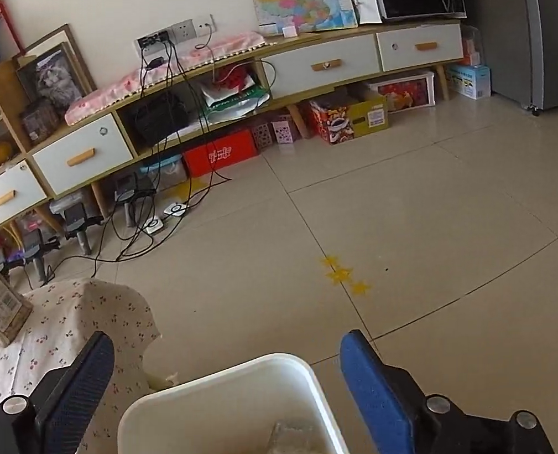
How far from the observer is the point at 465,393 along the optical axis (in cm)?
47.6

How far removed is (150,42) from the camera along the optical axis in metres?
1.15

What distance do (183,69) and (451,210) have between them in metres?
0.97

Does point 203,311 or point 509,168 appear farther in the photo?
point 509,168

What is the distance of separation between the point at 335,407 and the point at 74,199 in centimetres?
119.2

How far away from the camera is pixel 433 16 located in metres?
1.15

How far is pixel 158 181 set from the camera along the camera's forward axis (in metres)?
1.27

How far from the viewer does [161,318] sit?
2.571 ft

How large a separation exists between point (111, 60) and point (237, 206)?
33.47 inches

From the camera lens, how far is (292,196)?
41.76 inches

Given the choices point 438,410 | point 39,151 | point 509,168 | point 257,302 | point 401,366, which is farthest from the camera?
point 39,151

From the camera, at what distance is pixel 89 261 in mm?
1060

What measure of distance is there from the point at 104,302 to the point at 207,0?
126.5 cm

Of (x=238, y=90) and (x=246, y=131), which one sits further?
(x=246, y=131)

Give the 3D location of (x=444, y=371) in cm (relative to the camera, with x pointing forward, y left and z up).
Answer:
(52.2, -30.6, -24.8)

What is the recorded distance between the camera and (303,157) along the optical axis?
4.090 ft

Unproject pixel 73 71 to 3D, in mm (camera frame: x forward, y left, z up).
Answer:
(1140, 832, 677)

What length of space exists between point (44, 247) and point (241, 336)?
94.7 cm

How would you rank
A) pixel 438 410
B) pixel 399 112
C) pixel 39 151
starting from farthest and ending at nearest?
pixel 399 112
pixel 39 151
pixel 438 410

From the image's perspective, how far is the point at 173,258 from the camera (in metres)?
0.96

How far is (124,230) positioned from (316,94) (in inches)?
34.75

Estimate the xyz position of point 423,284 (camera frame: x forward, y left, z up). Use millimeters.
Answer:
(685, -315, -117)

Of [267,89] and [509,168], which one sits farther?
[267,89]
